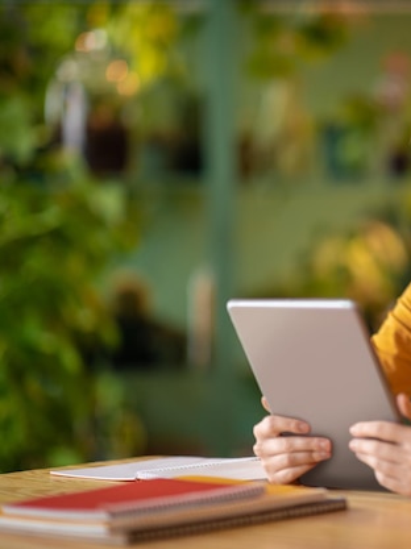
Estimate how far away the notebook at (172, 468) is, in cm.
221.8
